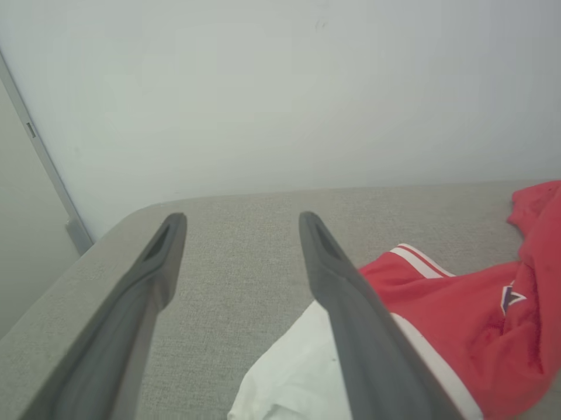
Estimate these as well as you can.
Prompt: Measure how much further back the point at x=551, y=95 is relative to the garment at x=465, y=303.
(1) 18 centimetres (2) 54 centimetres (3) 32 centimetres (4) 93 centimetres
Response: (3) 32 centimetres

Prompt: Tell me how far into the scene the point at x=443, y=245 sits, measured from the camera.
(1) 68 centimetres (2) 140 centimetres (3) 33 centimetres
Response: (3) 33 centimetres

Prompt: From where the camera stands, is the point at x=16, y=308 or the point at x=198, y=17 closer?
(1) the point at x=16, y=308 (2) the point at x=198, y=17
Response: (2) the point at x=198, y=17

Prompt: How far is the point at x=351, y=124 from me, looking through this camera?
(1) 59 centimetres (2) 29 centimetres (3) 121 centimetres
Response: (1) 59 centimetres

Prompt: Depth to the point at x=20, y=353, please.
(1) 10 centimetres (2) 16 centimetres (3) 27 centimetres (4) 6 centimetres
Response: (3) 27 centimetres

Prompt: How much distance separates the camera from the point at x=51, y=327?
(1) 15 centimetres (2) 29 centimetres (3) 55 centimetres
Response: (2) 29 centimetres

